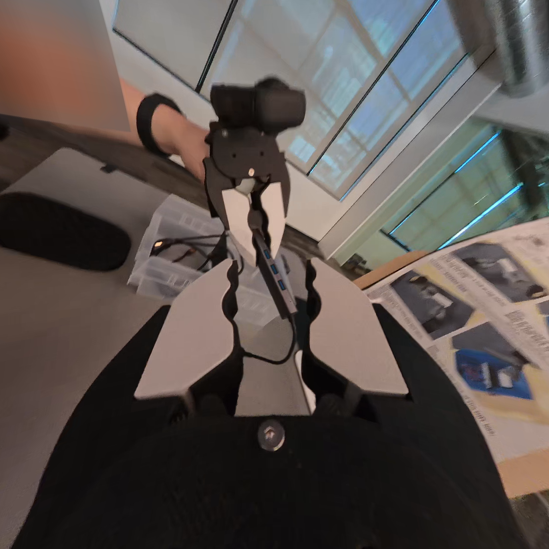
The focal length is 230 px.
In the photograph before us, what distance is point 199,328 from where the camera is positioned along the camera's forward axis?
82 millimetres

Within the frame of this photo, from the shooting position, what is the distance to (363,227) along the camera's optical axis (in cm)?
363.5

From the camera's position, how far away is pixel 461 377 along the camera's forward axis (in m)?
0.316

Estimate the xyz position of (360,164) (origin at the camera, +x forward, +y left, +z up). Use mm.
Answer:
(3211, -1202, 1529)

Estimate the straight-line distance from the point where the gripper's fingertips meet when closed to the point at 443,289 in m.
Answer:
0.375

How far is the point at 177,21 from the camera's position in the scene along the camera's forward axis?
1929 mm

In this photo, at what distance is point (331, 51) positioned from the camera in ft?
7.596

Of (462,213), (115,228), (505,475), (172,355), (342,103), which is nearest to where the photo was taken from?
(172,355)

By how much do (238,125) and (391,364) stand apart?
0.214 m

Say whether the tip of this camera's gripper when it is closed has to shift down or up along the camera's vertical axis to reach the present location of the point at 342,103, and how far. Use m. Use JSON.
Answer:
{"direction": "up", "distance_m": 1.959}

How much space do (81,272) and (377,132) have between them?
11.736ft

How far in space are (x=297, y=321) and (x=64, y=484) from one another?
1.931ft

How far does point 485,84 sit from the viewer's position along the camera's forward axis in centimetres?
253.0

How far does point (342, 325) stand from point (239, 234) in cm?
19.0

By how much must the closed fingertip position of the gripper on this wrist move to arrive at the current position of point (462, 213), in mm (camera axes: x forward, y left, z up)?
(4235, -3576, 1148)

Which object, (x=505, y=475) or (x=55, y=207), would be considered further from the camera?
(x=55, y=207)

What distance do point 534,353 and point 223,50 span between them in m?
2.944

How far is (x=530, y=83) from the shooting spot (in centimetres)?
220.8

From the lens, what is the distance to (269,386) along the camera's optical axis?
0.424 metres

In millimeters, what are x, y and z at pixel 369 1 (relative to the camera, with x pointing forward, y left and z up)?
(2132, -883, 2526)

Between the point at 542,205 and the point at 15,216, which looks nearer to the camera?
the point at 15,216

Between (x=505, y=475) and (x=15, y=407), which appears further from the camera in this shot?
(x=505, y=475)

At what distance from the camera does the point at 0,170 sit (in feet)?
4.048

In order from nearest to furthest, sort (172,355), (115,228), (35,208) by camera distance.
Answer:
(172,355) < (35,208) < (115,228)

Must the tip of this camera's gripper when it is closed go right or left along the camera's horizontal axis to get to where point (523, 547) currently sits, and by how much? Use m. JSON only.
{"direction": "right", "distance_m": 0.044}

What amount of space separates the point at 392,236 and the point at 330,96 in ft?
8.873

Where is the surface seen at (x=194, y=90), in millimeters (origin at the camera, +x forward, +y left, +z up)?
(2240, 777, 1789)
